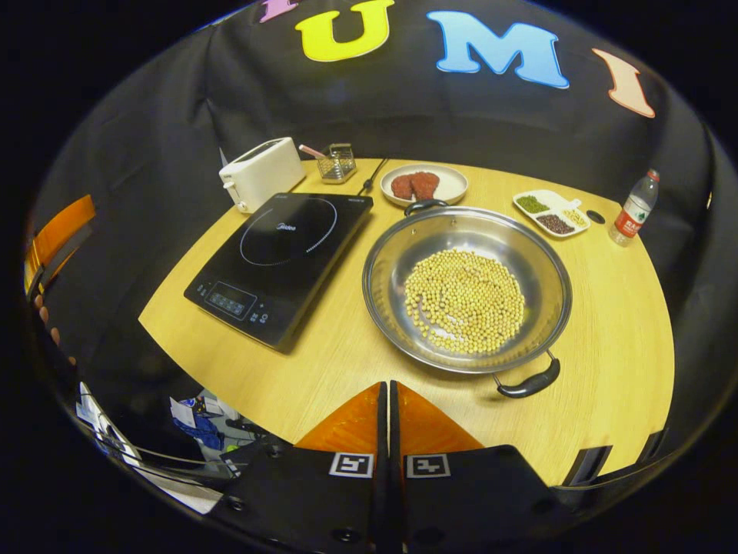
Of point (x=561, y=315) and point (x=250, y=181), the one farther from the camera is point (x=250, y=181).
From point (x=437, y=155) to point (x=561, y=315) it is 63cm.
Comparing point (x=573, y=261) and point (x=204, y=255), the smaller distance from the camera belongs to point (x=573, y=261).
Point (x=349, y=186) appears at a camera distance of 62cm.
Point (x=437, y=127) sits 57cm from the camera.
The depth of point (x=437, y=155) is 64cm.
